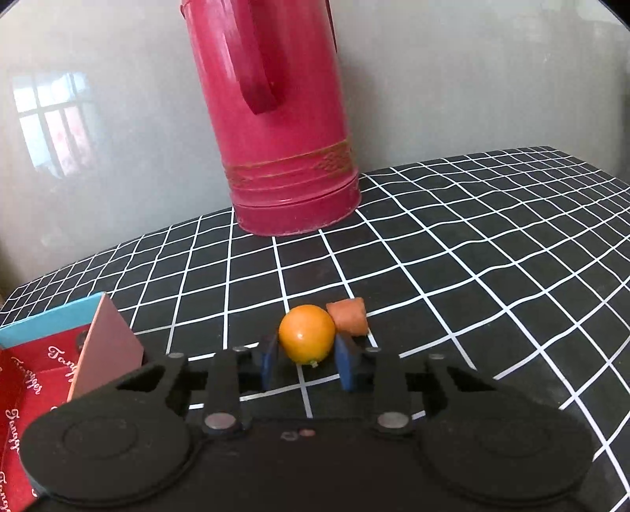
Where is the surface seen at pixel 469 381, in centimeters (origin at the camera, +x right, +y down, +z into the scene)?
(5.1, 3.6, 7.8)

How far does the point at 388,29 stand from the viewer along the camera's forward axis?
31.2 centimetres

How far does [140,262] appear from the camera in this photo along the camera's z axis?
1.033 feet

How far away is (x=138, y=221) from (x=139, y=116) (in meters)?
0.159

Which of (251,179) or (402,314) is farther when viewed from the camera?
(251,179)

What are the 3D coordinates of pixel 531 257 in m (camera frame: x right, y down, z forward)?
(0.190, -0.008, 0.198)

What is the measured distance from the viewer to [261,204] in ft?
0.934

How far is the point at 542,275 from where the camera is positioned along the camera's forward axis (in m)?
0.179

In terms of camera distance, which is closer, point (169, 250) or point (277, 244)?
point (277, 244)

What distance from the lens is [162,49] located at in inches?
10.78

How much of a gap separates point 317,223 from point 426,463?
262mm

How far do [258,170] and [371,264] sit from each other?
135 millimetres

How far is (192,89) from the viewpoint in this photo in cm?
31.5

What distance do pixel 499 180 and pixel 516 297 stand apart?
0.779 ft

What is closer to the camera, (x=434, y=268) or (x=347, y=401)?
(x=347, y=401)

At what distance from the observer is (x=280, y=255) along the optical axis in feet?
0.880

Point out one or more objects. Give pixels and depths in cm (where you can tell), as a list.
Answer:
- small round orange fruit (306,334): 14.7 cm
- tall red thermos (275,118): 23.2 cm
- orange carrot chunk (348,318): 16.5 cm
- red gift box (35,377)
- black-and-white checked tablecloth (473,256): 21.7 cm

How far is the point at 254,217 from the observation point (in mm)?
298
